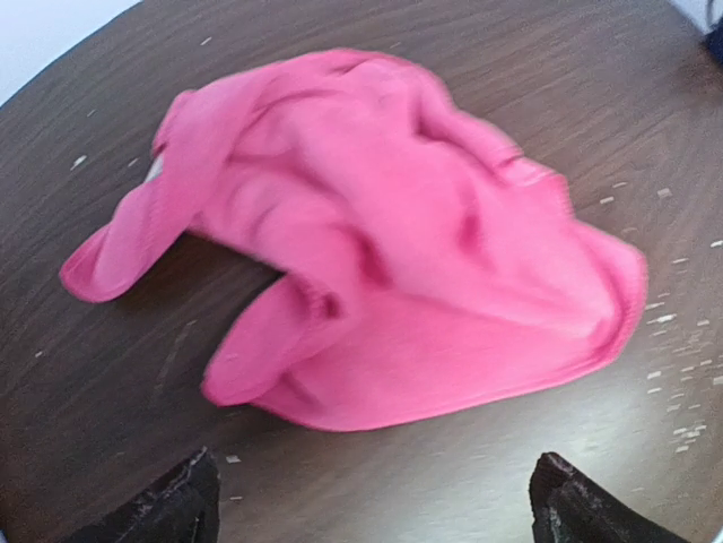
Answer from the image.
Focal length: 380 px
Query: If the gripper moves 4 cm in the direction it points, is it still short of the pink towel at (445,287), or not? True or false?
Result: True
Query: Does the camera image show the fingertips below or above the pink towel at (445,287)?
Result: The fingertips appear below the pink towel at (445,287) in the camera image.
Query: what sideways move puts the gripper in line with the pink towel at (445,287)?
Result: 3.3 cm to the right, more or less.
